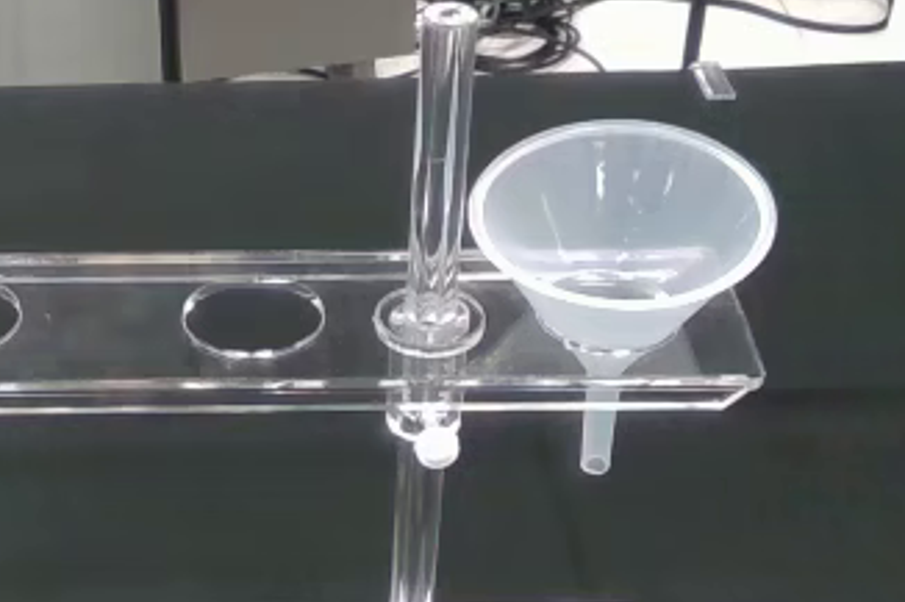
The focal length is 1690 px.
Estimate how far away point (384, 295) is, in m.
0.55
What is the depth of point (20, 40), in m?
1.77
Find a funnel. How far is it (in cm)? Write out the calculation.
Pixel: (623, 237)
Edges: (482, 178), (682, 327)
Size in pixels = √((682 - 482)² + (327 - 178)²) = 249 px
True size ≈ 7.7 cm
Depth = focal length · true size / size in pixels = 1690 · 7.7 / 249 = 52.3 cm
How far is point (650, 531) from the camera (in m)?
0.74
